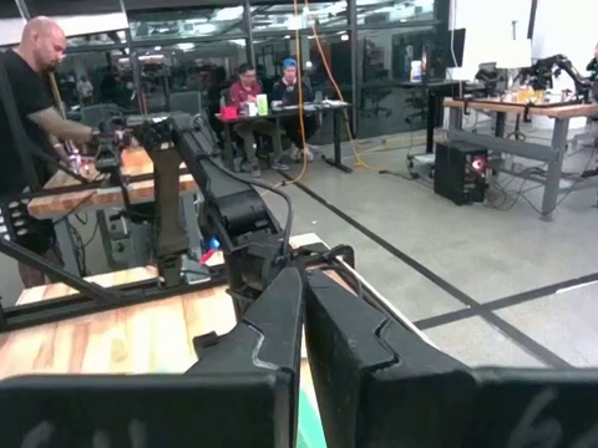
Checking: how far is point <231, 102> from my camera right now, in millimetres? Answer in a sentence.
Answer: From the viewpoint of this photo, point <231, 102> is 4384mm away.
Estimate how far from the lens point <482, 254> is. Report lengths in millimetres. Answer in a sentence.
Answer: In camera coordinates, point <482, 254> has a depth of 2818mm.
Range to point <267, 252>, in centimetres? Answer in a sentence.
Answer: The distance between the lens and point <267, 252> is 47.4cm.
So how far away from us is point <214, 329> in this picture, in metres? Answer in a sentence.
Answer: Measured from the camera, point <214, 329> is 0.767m away.
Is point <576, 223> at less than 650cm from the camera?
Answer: Yes.
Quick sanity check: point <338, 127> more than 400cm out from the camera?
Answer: Yes.
